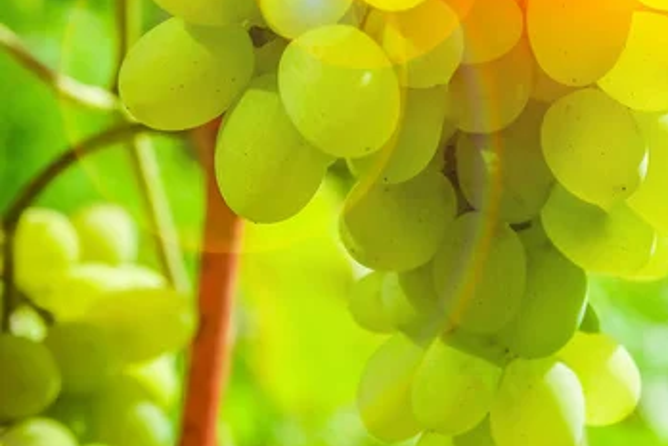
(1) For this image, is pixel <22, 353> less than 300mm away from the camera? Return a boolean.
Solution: false
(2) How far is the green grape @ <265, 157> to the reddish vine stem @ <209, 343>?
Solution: 13.8cm or so.
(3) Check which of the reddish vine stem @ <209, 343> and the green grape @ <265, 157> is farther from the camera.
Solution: The reddish vine stem is the more distant one.
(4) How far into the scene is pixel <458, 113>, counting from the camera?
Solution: 34.5cm or so.
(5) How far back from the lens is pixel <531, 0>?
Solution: Depth: 33.4cm.
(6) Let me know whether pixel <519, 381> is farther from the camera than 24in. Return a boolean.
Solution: false
